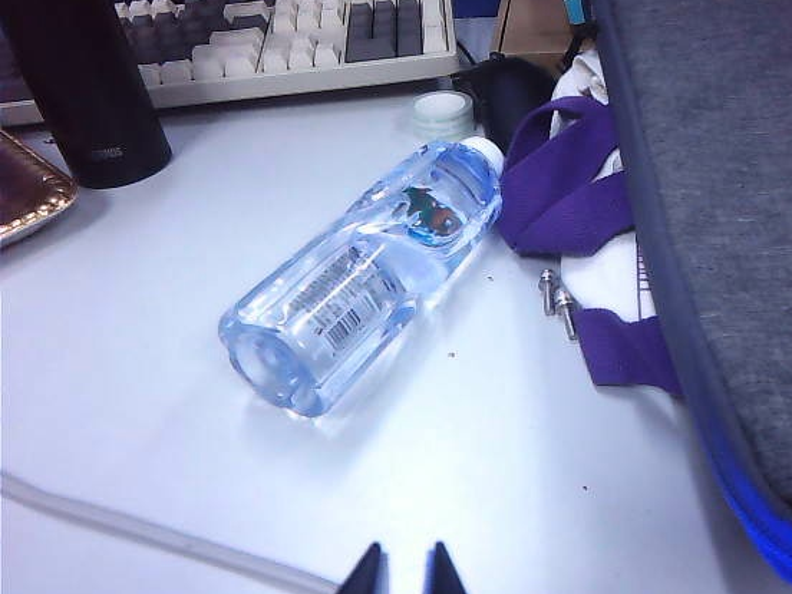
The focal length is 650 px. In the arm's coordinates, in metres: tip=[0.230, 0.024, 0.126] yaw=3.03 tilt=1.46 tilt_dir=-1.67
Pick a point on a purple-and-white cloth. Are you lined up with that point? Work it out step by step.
Purple-and-white cloth: pixel (574, 204)
Where the gripper would land if lowered vertically: below the picture
Error right in the picture ~ 0.047 m
Error up in the picture ~ 0.216 m
Picture right, in the arm's axes = (cos(yaw), sin(yaw)) = (cos(3.03), sin(3.03)) = (-0.994, 0.111)
Picture up, in the arm's axes = (-sin(yaw), cos(yaw)) = (-0.111, -0.994)
Move = error right * picture right + error up * picture up = 0.047 * (-0.994, 0.111) + 0.216 * (-0.111, -0.994) = (-0.071, -0.209) m
Goal = tip + move = (0.230, 0.024) + (-0.071, -0.209) = (0.159, -0.185) m
Length of the move = sqrt((-0.071)**2 + (-0.209)**2) = 0.221 m
Lined up (within 0.02 m)? 0.221 >= 0.02, so no
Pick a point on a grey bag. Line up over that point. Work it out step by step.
Grey bag: pixel (775, 234)
Where the gripper would land if lowered vertically: below the picture
Error right in the picture ~ 0.110 m
Error up in the picture ~ 0.146 m
Picture right, in the arm's axes = (cos(yaw), sin(yaw)) = (cos(3.03), sin(3.03)) = (-0.994, 0.111)
Picture up, in the arm's axes = (-sin(yaw), cos(yaw)) = (-0.111, -0.994)
Move = error right * picture right + error up * picture up = 0.110 * (-0.994, 0.111) + 0.146 * (-0.111, -0.994) = (-0.126, -0.133) m
Goal = tip + move = (0.230, 0.024) + (-0.126, -0.133) = (0.104, -0.109) m
Length of the move = sqrt((-0.126)**2 + (-0.133)**2) = 0.183 m
Lined up to begin with (within 0.02 m)? 0.183 >= 0.02, so no
